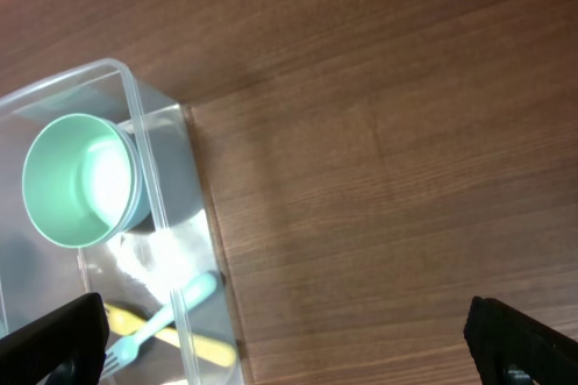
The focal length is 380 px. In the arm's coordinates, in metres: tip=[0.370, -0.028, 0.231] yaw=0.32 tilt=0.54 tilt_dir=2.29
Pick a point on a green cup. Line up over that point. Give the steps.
Green cup: at (86, 204)
Going straight down, the gripper lands at: (360, 232)
Gap right in the image ~ -0.272 m
Gap up in the image ~ 0.022 m
Image right, in the arm's axes = (cos(yaw), sin(yaw)) = (cos(0.32), sin(0.32)) = (0.949, 0.315)
Image up, in the arm's axes = (-sin(yaw), cos(yaw)) = (-0.315, 0.949)
Move = gap right * image right + gap up * image up = -0.272 * (0.949, 0.315) + 0.022 * (-0.315, 0.949) = (-0.265, -0.065) m
Target = tip + move = (0.370, -0.028) + (-0.265, -0.065) = (0.105, -0.093) m
Length of the move = sqrt((-0.265)**2 + (-0.065)**2) = 0.273 m
Already lined up (within 0.02 m)? 0.273 >= 0.02, so no
